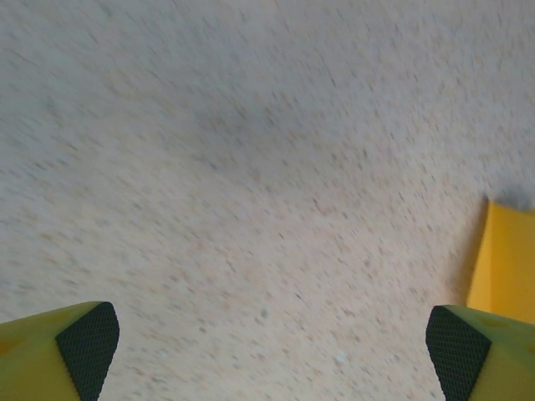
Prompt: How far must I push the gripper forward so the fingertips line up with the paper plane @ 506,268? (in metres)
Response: The gripper's remaining advance to be level with the paper plane @ 506,268 is 0.136 metres.

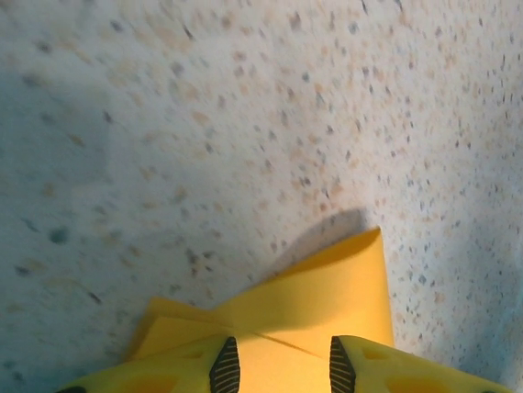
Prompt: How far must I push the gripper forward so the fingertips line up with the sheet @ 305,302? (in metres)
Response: The gripper's remaining advance to be level with the sheet @ 305,302 is 0.015 metres.

